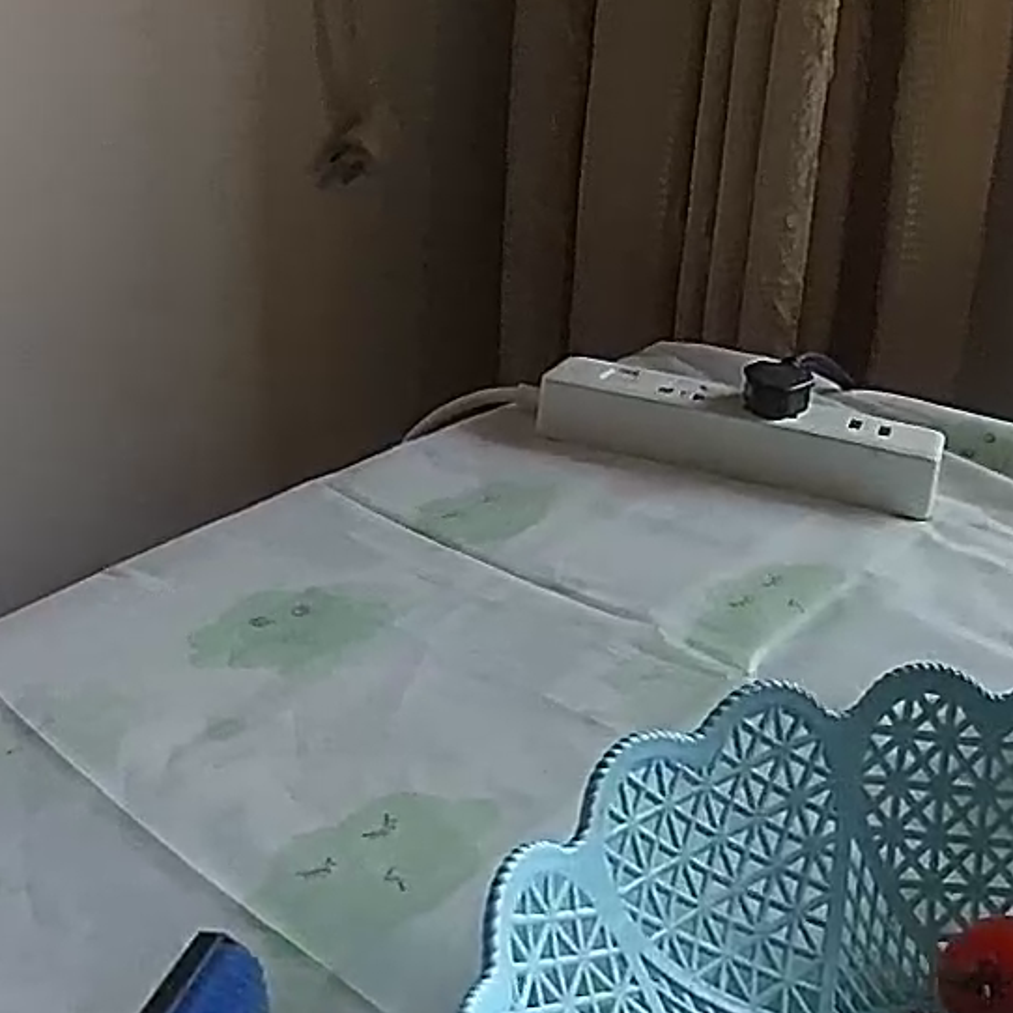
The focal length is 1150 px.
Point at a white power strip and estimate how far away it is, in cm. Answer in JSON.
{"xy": [651, 413], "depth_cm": 50.9}
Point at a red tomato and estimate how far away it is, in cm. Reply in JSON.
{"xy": [993, 970], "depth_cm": 23.5}
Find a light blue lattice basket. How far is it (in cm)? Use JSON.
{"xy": [765, 870], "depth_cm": 25.2}
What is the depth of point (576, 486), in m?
0.48
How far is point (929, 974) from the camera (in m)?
0.26
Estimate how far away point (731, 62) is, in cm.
70.8
